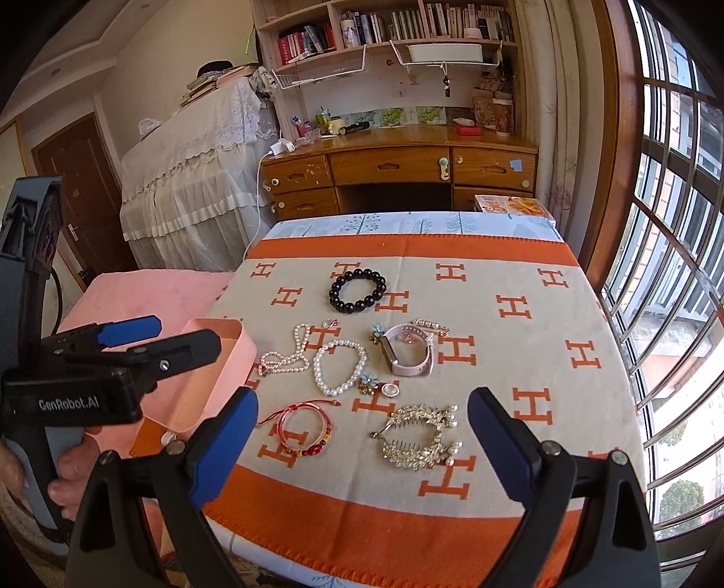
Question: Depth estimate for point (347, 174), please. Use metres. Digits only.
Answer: 1.066

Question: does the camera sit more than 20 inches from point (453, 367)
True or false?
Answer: False

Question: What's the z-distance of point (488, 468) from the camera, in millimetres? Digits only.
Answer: 213

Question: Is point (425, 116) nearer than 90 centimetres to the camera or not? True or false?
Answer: False

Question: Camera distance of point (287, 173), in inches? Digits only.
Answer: 43.7

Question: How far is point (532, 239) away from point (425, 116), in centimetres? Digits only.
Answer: 119.0

